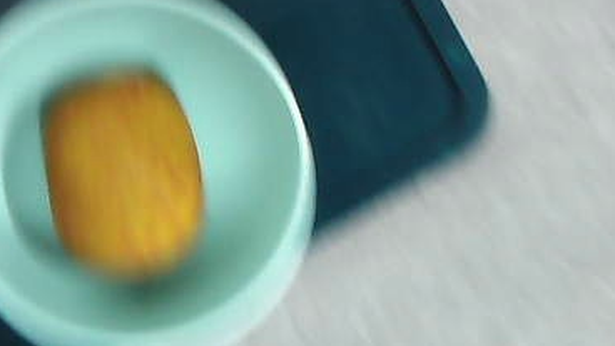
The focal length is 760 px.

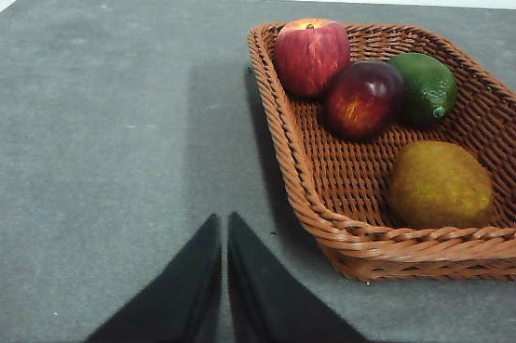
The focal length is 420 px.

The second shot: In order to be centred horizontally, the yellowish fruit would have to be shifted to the left.
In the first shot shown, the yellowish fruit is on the left.
